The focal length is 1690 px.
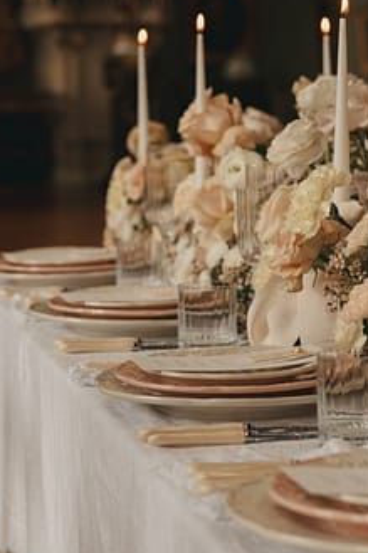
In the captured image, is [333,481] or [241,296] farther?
[241,296]

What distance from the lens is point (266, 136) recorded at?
3.28 m

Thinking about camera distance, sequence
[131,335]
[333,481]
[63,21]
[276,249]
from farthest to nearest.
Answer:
[63,21]
[131,335]
[276,249]
[333,481]

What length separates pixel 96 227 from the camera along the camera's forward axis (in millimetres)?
12115

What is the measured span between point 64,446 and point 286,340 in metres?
0.39

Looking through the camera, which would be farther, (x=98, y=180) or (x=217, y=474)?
(x=98, y=180)

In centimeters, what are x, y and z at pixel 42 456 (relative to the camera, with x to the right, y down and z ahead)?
(-24, 30, 290)

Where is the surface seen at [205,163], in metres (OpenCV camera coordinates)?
(0.04, -0.22, 3.35)

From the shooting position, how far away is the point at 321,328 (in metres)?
2.64

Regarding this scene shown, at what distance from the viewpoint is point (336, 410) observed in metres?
2.15

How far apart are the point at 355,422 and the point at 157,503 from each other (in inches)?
11.3

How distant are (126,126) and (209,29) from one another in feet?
7.56

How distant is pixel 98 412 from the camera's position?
2.43m

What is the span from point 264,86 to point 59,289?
12.0 meters

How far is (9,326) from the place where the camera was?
11.2ft

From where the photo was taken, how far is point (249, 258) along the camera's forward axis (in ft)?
9.61

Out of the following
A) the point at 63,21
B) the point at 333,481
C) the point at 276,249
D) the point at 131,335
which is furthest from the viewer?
the point at 63,21

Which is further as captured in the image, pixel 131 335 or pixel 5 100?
pixel 5 100

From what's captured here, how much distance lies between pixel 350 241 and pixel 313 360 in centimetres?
19

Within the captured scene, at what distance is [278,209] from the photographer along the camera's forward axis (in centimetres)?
260

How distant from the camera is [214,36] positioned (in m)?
16.4

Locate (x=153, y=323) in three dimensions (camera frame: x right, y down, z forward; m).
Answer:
(-0.06, 0.09, 3.11)

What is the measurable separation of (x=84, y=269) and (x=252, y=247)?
1.04m
